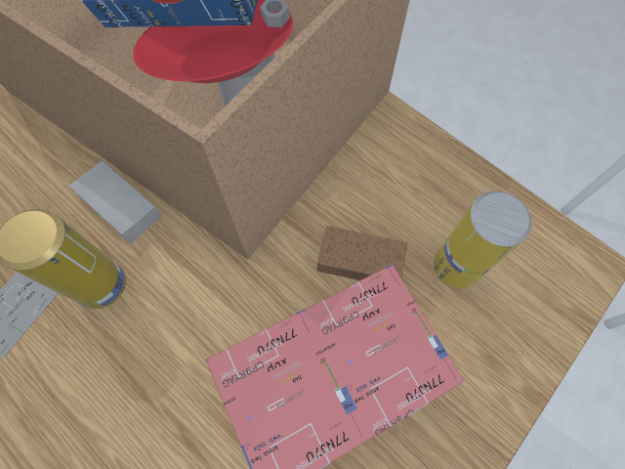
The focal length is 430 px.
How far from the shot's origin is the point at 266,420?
34.1cm

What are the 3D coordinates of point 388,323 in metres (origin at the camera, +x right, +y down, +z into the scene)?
(0.066, 0.077, 0.370)

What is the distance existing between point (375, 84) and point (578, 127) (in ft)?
4.50

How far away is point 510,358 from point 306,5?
1.581ft

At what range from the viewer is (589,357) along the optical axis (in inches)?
47.71

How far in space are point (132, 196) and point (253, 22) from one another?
239mm

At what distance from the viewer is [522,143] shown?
150.7 cm

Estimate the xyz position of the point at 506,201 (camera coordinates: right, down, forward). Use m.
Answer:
(0.168, -0.028, 0.367)

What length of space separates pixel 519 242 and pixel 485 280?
0.13m

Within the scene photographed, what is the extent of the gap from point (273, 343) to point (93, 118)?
0.882 feet

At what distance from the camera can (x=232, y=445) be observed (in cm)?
41.5

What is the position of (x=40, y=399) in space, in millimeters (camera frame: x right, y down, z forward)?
(-262, 159, 433)

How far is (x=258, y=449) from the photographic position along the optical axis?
33.3 centimetres

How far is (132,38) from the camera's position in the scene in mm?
617

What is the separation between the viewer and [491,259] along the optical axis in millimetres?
384

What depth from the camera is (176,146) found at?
32.6cm

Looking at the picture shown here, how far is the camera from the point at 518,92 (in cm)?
159.9

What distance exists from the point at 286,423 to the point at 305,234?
0.22 meters
